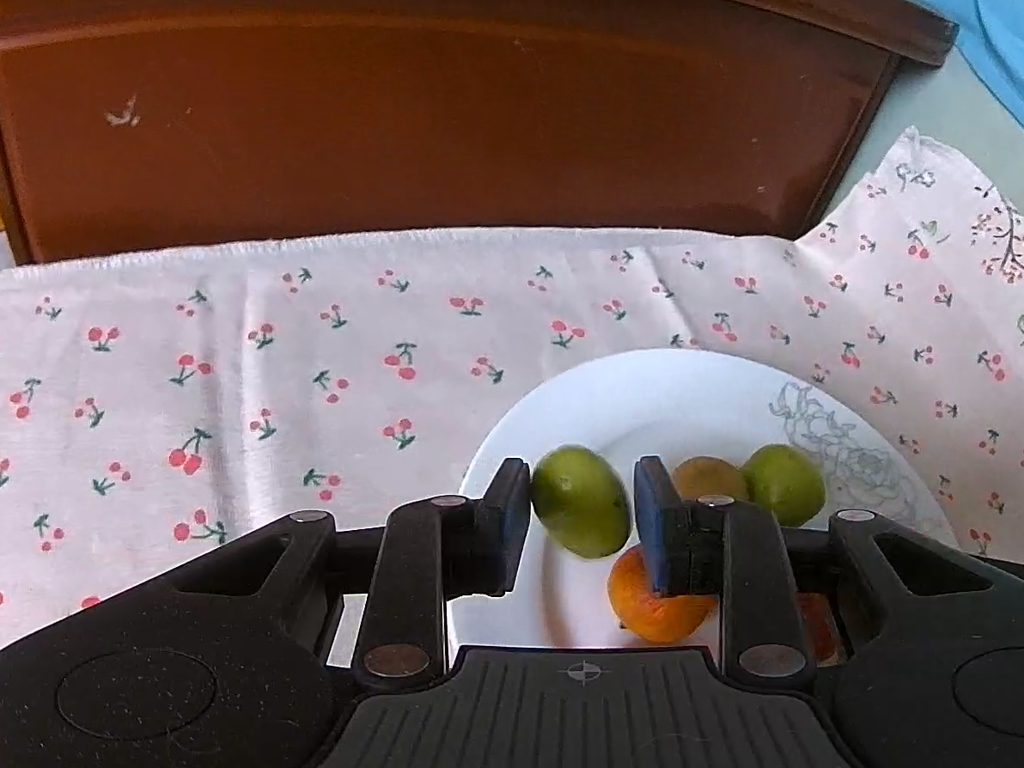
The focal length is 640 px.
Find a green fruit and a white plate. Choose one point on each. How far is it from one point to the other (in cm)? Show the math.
Green fruit: pixel (577, 490), depth ~ 14.9 cm
White plate: pixel (673, 405), depth ~ 24.9 cm
Gap across the image ~ 3.7 cm
Depth gap = 24.9 - 14.9 = 10.0 cm
Total distance = sqrt(gap across the image**2 + depth gap**2) = sqrt(3.7**2 + 10.0**2) = 10.7 cm
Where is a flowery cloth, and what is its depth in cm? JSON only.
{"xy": [100, 421], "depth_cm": 17.7}
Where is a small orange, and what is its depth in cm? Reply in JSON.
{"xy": [659, 618], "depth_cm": 16.7}
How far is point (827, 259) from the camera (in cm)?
36.7
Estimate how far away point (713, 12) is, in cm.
25.3
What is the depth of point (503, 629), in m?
0.16
